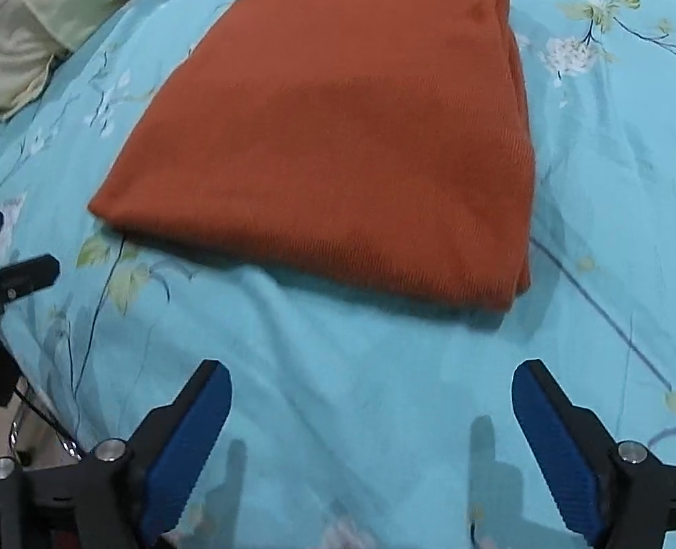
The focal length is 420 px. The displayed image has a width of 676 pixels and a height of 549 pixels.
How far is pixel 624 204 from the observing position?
6.52 inches

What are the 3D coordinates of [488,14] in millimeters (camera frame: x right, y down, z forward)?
(94, -166, 219)

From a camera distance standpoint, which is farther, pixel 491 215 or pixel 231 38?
pixel 231 38

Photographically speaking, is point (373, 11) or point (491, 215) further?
point (373, 11)

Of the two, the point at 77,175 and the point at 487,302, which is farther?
the point at 77,175

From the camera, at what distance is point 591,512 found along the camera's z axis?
61mm

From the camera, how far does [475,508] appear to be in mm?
124

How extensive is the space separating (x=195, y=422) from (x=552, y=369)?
0.125 meters

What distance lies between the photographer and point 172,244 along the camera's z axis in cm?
21.5

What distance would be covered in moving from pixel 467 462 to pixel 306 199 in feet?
0.417

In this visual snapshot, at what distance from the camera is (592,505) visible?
0.061 metres

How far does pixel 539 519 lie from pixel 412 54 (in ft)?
0.761

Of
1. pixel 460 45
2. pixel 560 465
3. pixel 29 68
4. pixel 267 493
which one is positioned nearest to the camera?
pixel 560 465

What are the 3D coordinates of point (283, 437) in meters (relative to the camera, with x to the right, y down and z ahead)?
(-0.022, 0.065, 0.158)

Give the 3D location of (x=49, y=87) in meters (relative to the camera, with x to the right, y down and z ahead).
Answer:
(-0.364, -0.223, 0.393)

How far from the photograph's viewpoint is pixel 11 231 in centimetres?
27.6

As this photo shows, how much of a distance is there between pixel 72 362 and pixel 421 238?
0.203m

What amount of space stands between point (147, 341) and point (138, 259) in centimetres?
5.1

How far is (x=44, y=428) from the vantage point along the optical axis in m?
0.973

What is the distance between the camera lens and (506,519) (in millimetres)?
118

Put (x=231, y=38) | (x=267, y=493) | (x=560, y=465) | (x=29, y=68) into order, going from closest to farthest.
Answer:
(x=560, y=465)
(x=267, y=493)
(x=231, y=38)
(x=29, y=68)

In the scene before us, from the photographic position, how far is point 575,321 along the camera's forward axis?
0.148 metres

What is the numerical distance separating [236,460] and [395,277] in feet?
0.330
